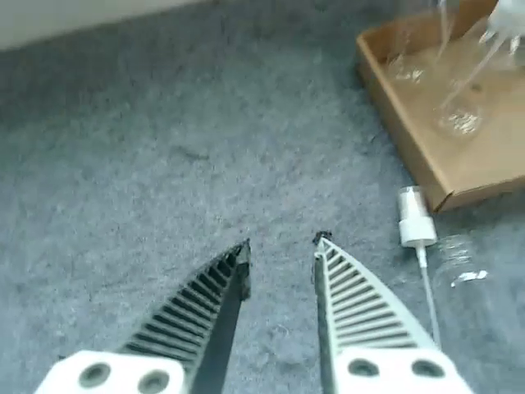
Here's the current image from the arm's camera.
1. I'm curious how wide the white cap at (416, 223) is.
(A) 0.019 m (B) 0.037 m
(A)
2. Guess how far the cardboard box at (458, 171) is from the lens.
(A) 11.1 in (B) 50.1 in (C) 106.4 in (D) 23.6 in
(A)
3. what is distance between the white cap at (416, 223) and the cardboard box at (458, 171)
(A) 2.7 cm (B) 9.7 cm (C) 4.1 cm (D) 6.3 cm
(D)
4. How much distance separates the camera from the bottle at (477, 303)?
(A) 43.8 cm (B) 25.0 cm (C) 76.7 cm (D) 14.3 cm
(B)
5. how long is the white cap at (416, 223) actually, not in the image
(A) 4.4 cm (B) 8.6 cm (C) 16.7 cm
(A)
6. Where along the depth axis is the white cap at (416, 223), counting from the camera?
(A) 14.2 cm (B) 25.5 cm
(B)
